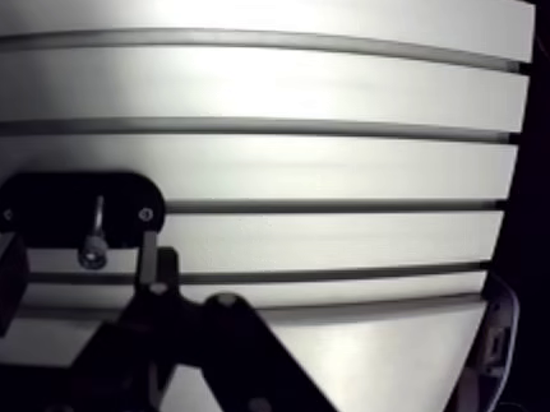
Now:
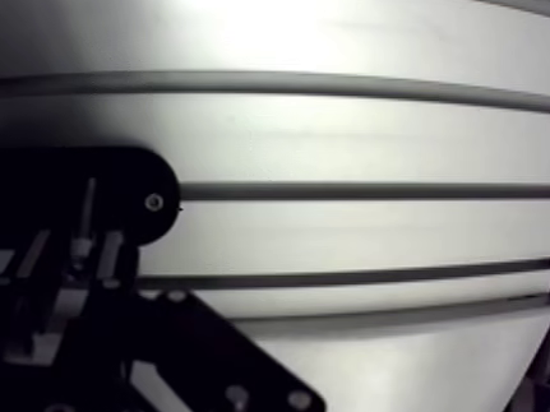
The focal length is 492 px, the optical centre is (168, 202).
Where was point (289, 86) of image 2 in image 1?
[251, 127]
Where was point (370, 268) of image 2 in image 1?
[320, 268]
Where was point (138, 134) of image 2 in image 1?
[134, 164]
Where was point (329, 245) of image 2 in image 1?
[285, 249]
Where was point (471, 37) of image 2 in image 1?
[397, 85]
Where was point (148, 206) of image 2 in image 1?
[141, 217]
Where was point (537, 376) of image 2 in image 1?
[478, 366]
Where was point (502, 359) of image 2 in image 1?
[442, 348]
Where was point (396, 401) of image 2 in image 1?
[350, 382]
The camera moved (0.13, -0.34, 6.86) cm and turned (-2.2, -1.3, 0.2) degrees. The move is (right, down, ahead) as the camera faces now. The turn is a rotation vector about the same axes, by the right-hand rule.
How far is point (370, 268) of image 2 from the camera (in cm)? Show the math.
Match in image 1: (320, 268)
Lens distortion: too large to triangulate
Depth ≈ 23.6 cm
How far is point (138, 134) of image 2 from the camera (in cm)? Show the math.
Match in image 1: (134, 164)
Lens distortion: small
With the camera's turn undone = (134, 164) rotated by (2.2, 1.3, -0.2) degrees = (145, 145)
Disparity in y = 145 - 134 = 11 px
Pixels from centre = 145 - 202 = -57 px
Depth = (focal length · move down - pixels from centre · move ahead) / disparity = (492 · (-0.34) - (-57) · 6.86) / 11 = (-167.28 - (-391.02)) / 11 = 223.74 / 11 = 20.3 cm
